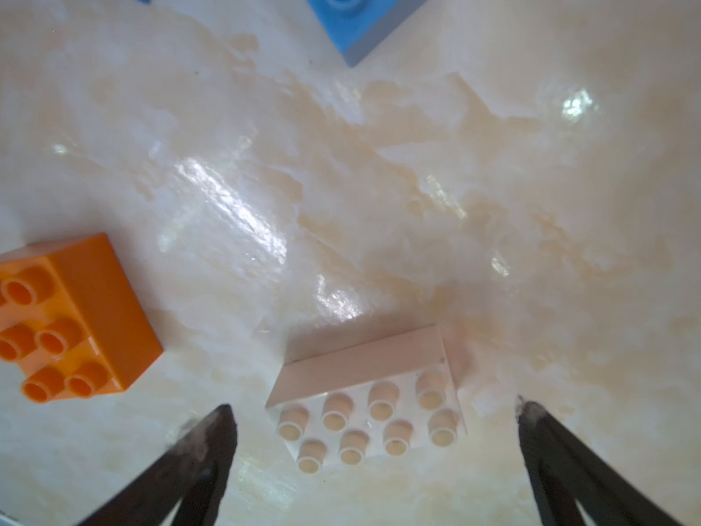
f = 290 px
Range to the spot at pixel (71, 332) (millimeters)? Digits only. 98
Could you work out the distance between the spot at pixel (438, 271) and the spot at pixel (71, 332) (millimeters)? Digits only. 118
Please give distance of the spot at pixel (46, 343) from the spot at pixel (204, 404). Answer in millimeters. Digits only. 57
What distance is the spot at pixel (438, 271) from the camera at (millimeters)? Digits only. 100
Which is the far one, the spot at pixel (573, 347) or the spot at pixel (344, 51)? spot at pixel (573, 347)
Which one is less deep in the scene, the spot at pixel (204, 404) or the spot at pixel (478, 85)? spot at pixel (478, 85)
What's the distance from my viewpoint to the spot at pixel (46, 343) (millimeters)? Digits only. 98
